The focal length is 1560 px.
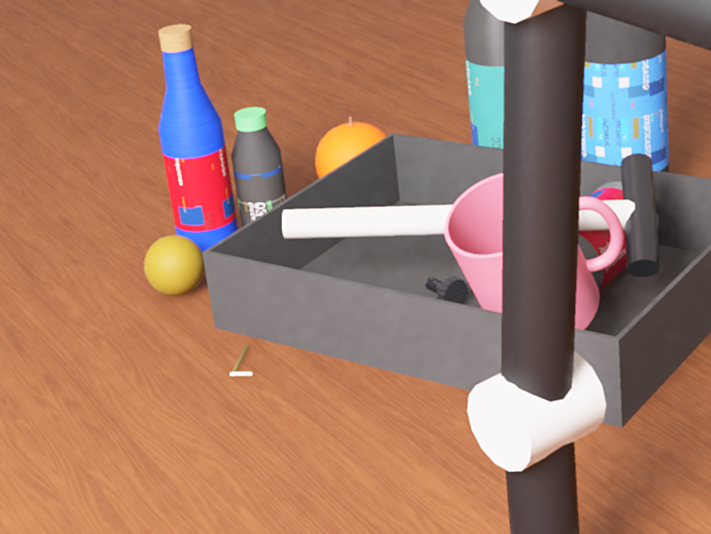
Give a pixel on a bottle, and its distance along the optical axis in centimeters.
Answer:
[194, 147], 145.8 centimeters

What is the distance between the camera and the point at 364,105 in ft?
6.187

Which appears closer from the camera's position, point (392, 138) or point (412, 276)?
point (412, 276)

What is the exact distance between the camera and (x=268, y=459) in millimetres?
1189

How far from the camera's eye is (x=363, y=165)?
153.9cm

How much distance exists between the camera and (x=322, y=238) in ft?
4.930

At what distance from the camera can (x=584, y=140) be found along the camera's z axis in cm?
150.6

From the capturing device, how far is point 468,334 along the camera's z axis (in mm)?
1225

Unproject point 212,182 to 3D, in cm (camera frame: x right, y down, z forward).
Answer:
(-13.5, -7.9, 147.8)

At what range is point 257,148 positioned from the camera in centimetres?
149.7

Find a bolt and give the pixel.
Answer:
[449,289]

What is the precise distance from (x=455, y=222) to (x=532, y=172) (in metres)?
0.394

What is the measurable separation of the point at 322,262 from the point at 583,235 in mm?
278

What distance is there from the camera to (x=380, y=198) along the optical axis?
1574 millimetres

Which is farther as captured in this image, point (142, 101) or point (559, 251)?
point (142, 101)

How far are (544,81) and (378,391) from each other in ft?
1.675

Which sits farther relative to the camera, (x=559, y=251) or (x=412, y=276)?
(x=412, y=276)

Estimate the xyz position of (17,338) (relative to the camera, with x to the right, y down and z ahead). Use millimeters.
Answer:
(-307, 65, 1420)

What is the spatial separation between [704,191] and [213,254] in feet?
1.441
